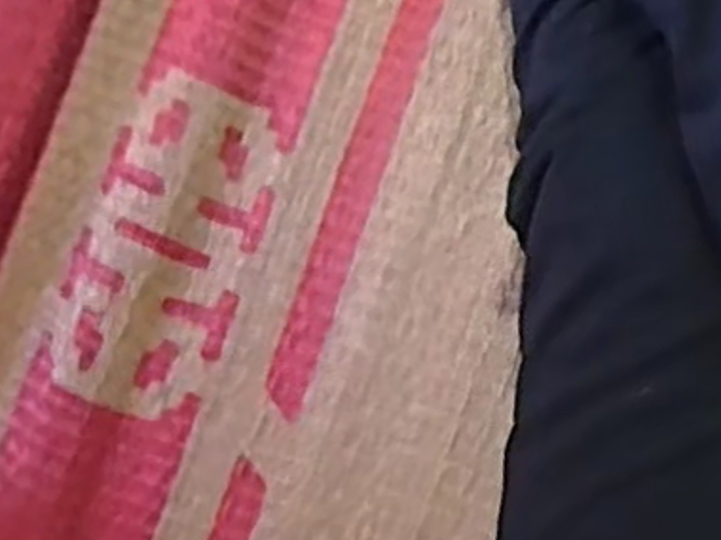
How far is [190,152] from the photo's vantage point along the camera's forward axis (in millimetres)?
508

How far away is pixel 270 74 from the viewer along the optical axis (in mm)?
518

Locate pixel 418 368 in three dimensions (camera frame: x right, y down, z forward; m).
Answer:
(0.025, 0.042, 0.494)

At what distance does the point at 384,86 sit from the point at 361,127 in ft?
0.07

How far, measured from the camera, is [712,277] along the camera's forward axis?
36.2cm

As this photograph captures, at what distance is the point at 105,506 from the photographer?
0.50 m

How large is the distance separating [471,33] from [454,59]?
0.045 feet

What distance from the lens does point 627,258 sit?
14.63 inches

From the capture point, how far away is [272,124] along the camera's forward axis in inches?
20.41

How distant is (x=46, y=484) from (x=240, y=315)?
0.11m

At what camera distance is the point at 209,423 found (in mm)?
504

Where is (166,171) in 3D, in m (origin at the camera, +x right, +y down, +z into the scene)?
(-0.081, -0.041, 0.505)

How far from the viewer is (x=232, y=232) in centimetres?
50.9

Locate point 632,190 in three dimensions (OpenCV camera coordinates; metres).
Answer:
(0.087, -0.025, 0.371)

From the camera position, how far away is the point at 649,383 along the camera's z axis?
37.0 cm

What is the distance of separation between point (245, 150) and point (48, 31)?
0.09 metres

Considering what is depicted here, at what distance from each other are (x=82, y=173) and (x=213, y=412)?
0.12 meters

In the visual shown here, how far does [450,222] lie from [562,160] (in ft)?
0.37
